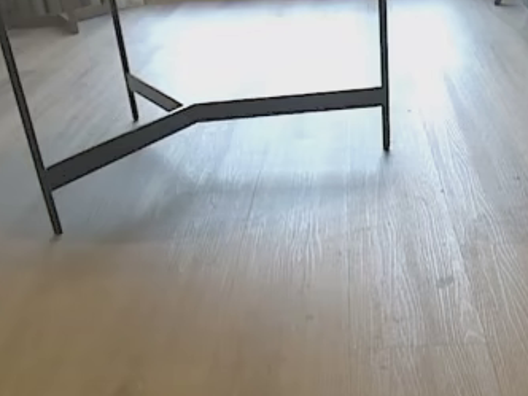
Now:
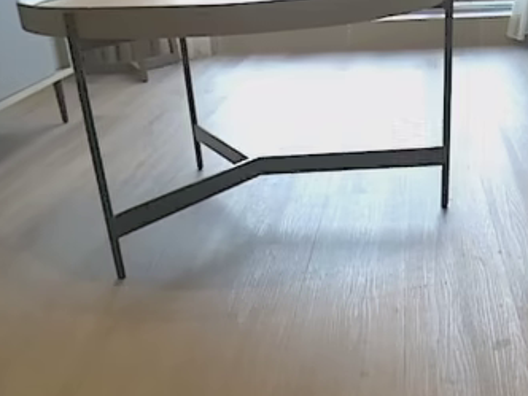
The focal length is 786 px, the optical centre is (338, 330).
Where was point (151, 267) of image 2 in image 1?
[89, 221]
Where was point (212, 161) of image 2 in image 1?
[147, 110]
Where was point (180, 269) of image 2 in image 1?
[118, 221]
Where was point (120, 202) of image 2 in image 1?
[52, 155]
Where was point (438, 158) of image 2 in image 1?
[377, 99]
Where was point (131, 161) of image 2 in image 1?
[63, 115]
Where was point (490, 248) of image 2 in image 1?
[433, 188]
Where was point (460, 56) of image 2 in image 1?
out of view
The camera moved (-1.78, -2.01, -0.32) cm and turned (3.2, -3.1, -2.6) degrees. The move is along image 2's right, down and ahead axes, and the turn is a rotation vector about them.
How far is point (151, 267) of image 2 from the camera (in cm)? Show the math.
Same point in image 1: (89, 221)
Lens distortion: small
With the camera's turn undone = (89, 221) rotated by (-3.2, 3.1, 2.6) degrees = (141, 257)
Shift in x = 141 - 151 = -10 px
Pixels from centre = 141 - 338 = -197 px
Depth = (focal length × move right - pixels from centre × move ahead) / shift = (786 × (-1.78) - (-197) × (-0.32)) / (-10) = (-1399.08 - 63.04) / (-10) = -1462.12 / (-10) = 146.2 cm
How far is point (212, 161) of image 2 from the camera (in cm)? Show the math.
Same point in image 1: (147, 110)
Lens distortion: small
With the camera's turn undone = (147, 110) rotated by (-3.2, 3.1, 2.6) degrees = (203, 152)
Shift in x = 203 - 212 = -9 px, too small to triangulate
Depth ≈ 196.1 cm
